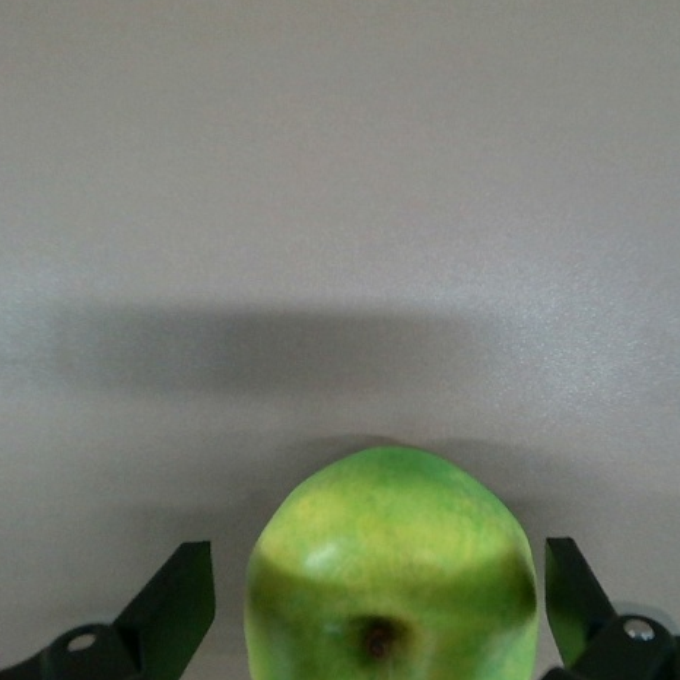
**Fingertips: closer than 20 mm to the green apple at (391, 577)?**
No

